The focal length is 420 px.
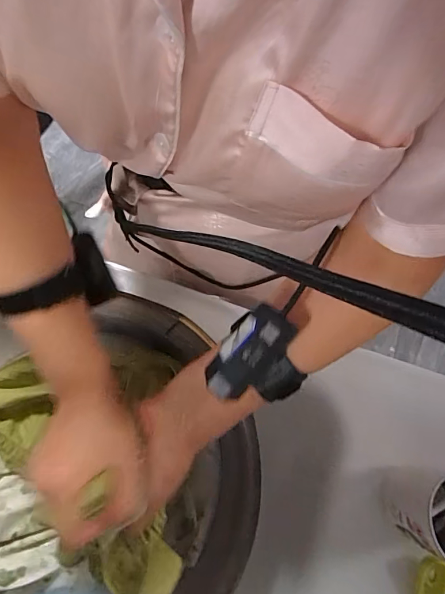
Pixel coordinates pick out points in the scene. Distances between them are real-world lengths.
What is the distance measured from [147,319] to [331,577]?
0.329m

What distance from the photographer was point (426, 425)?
1.588ft

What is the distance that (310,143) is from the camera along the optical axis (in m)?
0.202

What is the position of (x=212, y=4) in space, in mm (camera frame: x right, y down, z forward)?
(-4, -132, 176)

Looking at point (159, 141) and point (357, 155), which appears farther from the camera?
point (159, 141)

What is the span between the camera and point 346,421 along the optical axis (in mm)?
497

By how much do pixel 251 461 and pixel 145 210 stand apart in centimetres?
27.9

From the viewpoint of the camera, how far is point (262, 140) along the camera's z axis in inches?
8.62

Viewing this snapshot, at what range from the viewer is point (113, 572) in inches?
15.47

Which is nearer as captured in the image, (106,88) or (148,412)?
(106,88)

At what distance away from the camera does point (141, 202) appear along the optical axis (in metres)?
0.436

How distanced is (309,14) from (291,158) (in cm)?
6.9

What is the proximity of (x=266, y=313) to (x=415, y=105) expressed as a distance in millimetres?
164

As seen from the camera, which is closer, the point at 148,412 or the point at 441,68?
the point at 441,68

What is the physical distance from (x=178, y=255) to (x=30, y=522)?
0.322 metres

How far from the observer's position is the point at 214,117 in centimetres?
24.4

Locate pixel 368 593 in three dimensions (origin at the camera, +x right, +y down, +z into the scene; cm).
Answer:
(14.8, 29.2, 45.1)

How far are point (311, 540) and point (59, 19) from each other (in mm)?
510

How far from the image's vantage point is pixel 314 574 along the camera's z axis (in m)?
0.471

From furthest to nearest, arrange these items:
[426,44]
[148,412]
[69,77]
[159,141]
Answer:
[148,412]
[159,141]
[69,77]
[426,44]

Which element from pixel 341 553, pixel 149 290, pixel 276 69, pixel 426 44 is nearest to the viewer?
pixel 426 44

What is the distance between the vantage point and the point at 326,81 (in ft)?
0.600

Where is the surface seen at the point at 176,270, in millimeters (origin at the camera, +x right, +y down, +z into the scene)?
(-60, -40, 555)
